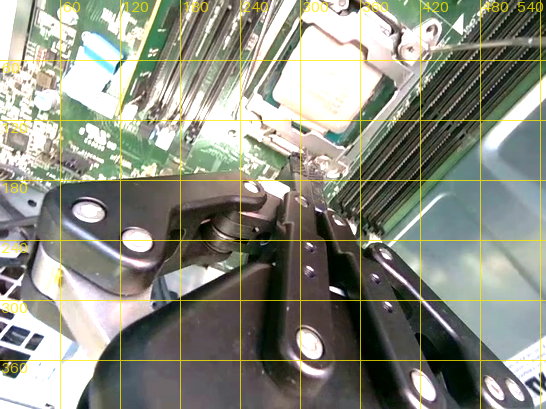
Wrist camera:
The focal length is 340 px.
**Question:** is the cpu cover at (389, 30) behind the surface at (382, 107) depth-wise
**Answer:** No

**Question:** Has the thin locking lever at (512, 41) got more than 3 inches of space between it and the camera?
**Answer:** Yes

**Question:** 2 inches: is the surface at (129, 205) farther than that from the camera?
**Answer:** Yes

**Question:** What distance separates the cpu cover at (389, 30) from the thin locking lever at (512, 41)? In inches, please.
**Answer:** Approximately 2.0 inches

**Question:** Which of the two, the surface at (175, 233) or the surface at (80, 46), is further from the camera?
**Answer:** The surface at (80, 46)

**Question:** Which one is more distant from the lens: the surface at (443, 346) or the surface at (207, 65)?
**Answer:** The surface at (207, 65)

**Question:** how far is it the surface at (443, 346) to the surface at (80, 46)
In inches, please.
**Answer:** Approximately 7.7 inches

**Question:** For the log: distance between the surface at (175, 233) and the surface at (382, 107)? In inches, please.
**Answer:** Approximately 5.1 inches

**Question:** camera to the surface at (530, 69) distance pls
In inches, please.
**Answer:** Approximately 6.5 inches

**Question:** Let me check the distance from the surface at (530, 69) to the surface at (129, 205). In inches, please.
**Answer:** Approximately 7.6 inches

